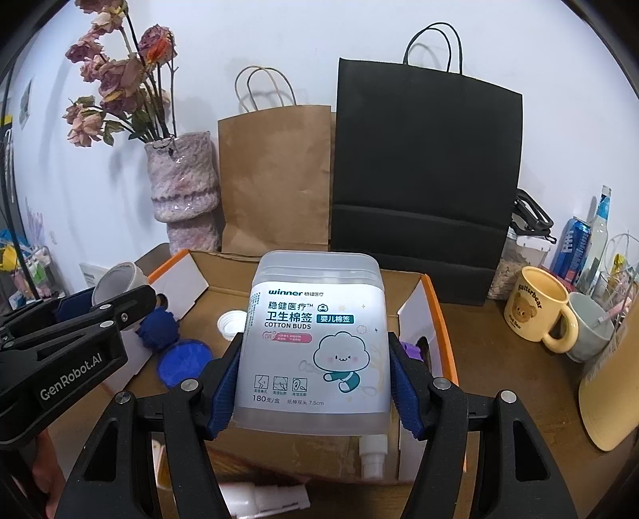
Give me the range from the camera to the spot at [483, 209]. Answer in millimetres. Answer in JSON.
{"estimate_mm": 257}

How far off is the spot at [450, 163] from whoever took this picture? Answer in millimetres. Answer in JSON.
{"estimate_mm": 245}

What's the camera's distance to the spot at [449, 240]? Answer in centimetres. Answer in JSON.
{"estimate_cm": 29.0}

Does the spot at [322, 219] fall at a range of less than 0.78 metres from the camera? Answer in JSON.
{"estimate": true}

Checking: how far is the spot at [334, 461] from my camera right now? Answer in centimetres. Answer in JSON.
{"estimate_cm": 15.2}

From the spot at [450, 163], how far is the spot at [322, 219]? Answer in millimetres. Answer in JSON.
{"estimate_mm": 197}

